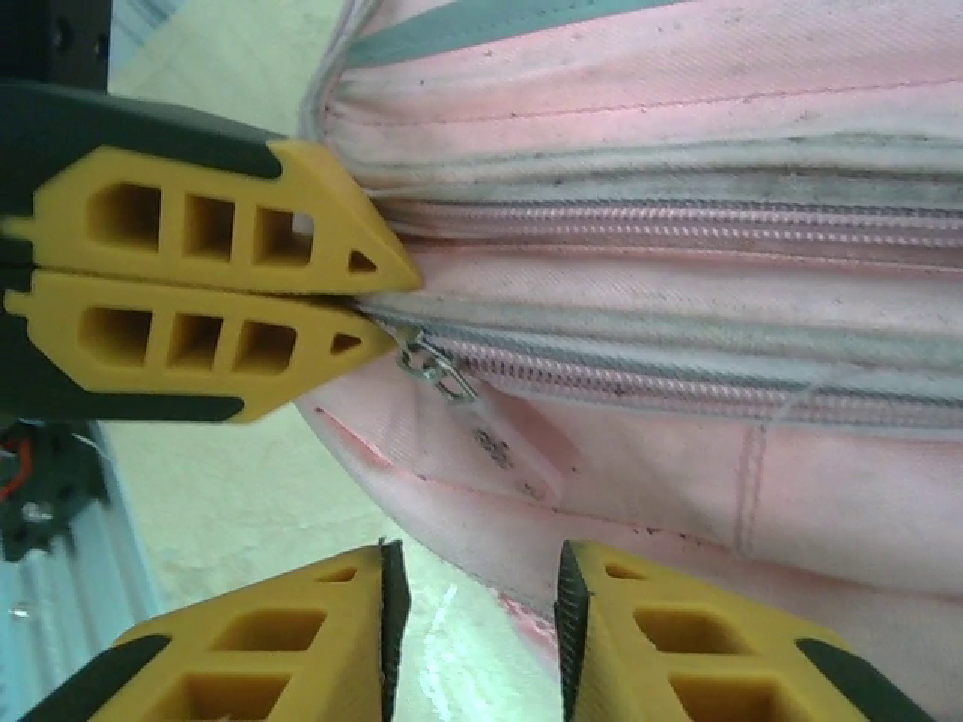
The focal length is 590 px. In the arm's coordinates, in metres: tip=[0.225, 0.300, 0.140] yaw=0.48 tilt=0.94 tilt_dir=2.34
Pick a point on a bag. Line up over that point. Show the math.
Bag: pixel (677, 217)
Going straight down, the gripper lands at: (547, 583)
Gap right in the image ≈ 0.037 m
Gap up in the image ≈ 0.054 m
Image right, in the arm's axes = (cos(yaw), sin(yaw)) = (cos(0.48), sin(0.48)) = (0.887, 0.462)
Image up, in the arm's axes = (-sin(yaw), cos(yaw)) = (-0.462, 0.887)
Move = gap right · image right + gap up · image up = 0.037 · (0.887, 0.462) + 0.054 · (-0.462, 0.887) = (0.008, 0.065) m
Target = tip + move = (0.225, 0.300) + (0.008, 0.065) = (0.233, 0.365) m
Distance to move = √(0.008² + 0.065²) = 0.065 m
Lined up to begin with (within 0.02 m)? 0.065 ≥ 0.02, so no
